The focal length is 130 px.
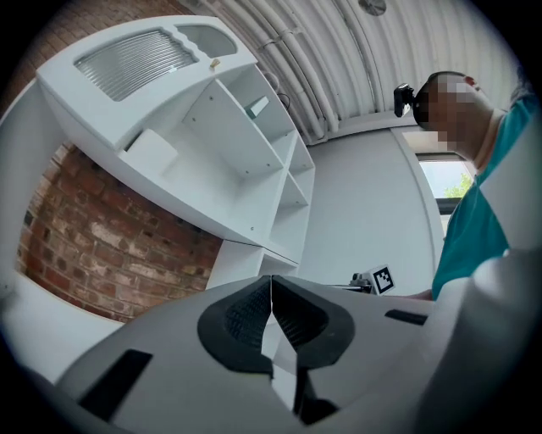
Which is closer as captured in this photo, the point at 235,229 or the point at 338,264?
the point at 235,229

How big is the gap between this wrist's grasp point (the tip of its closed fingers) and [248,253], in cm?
31.2

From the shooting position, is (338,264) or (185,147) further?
(338,264)

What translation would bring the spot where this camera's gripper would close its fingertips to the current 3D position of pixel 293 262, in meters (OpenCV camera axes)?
(0.094, 0.152, 0.423)

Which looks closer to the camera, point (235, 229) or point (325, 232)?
point (235, 229)

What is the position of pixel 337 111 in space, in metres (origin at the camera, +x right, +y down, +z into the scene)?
(0.810, -1.249, 1.180)

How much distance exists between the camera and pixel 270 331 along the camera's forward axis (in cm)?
45.8

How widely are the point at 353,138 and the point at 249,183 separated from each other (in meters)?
1.402

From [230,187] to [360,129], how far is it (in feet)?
5.045

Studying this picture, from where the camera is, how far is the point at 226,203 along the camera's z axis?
555 millimetres

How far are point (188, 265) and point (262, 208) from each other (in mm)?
395

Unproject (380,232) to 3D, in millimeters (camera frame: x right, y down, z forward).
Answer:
(724, 114, 681)

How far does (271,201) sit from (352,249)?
67.5 centimetres

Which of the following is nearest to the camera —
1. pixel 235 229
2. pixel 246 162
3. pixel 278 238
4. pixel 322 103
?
pixel 235 229

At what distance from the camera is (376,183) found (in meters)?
0.833

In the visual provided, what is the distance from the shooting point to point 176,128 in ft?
1.185

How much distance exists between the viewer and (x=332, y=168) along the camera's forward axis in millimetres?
1161

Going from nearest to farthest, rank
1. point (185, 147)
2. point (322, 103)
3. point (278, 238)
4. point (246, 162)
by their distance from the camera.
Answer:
point (185, 147), point (246, 162), point (278, 238), point (322, 103)

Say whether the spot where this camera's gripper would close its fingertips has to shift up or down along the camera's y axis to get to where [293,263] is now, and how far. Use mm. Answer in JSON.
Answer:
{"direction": "down", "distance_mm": 155}

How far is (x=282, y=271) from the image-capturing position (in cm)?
58.3

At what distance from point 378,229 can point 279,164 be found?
0.774m

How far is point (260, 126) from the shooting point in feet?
2.175

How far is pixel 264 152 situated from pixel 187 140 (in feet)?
1.013

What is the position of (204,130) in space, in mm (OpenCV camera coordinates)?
(-254, -331, 411)

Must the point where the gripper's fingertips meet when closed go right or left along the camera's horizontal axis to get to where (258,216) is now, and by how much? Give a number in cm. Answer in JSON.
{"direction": "left", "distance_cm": 4.7}

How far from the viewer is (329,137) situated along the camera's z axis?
1.295 meters

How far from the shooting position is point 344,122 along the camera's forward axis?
3.908 feet
